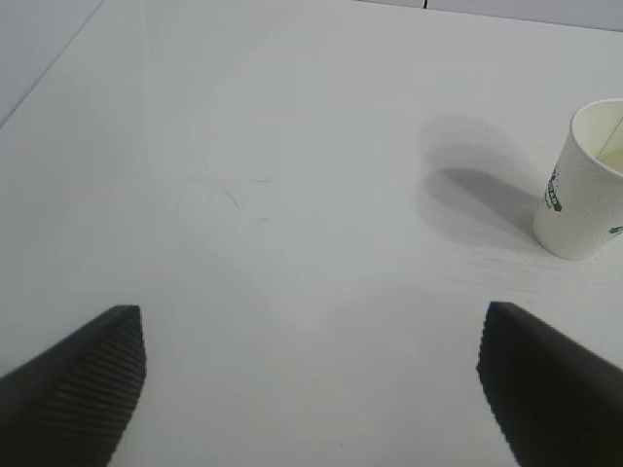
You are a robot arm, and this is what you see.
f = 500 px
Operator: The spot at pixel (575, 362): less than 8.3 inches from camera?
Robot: yep
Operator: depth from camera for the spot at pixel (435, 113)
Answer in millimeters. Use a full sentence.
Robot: From where the picture was taken, the spot at pixel (435, 113) is about 542 millimeters away.
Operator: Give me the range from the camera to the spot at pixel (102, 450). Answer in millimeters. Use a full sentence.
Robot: From the viewpoint of this photo, the spot at pixel (102, 450) is 103 millimeters away.
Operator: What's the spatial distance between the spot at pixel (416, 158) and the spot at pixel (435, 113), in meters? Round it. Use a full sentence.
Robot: The direct distance between the spot at pixel (416, 158) and the spot at pixel (435, 113) works out to 0.07 meters.
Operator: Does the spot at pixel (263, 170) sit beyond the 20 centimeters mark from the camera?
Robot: yep
